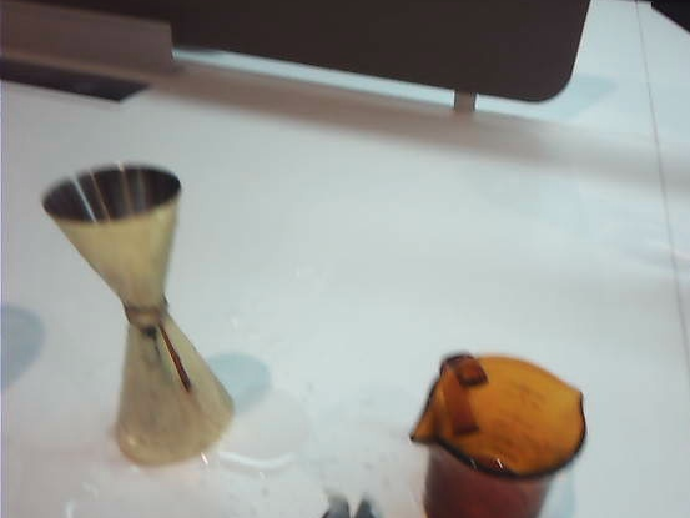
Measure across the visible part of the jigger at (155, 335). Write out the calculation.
Real size ≈ 12.7 cm
Opposite edges: (103, 168), (193, 454)
Size in the image = sqrt((193 - 103)^2 + (454 - 168)^2) = 300 px
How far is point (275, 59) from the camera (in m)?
0.607
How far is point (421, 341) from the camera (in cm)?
32.5
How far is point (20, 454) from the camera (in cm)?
25.0
